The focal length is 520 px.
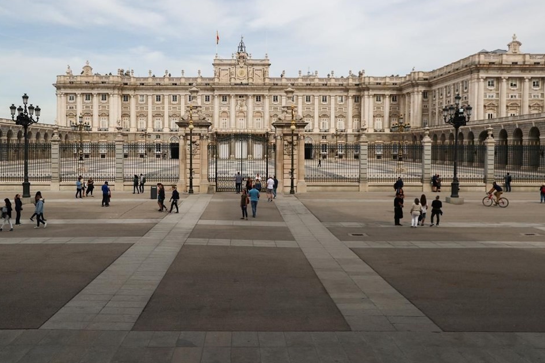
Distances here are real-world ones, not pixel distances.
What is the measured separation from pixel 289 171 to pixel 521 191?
56.9 ft

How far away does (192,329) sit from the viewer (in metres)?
8.40

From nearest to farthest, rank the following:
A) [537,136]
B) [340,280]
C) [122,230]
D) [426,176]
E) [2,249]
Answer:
[340,280] < [2,249] < [122,230] < [426,176] < [537,136]

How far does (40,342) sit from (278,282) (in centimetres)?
515

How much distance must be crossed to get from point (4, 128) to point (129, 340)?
7796cm

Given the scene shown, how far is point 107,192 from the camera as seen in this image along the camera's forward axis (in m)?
25.6

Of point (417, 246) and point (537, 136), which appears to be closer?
point (417, 246)

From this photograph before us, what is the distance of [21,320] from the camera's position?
879cm

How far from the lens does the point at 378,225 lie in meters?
20.5

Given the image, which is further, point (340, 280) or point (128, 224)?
point (128, 224)

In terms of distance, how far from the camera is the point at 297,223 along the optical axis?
20.9 m

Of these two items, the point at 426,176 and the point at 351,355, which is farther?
the point at 426,176

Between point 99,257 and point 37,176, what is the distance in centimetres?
3231

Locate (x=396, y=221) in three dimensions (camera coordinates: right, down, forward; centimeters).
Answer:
(485, 157, 2042)

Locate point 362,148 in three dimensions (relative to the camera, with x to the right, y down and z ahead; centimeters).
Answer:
(616, -227, 3580)

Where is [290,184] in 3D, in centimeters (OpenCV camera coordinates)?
(119, 21, 3371)

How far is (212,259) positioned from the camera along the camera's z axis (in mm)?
13776

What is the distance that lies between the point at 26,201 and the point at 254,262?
19460 millimetres

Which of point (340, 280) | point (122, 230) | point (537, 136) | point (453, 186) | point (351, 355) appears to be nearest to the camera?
point (351, 355)

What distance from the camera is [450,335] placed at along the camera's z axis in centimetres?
829

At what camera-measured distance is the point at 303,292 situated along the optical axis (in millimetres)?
10716

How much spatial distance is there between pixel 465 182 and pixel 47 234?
3026 cm

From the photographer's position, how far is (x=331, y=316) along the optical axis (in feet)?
30.1
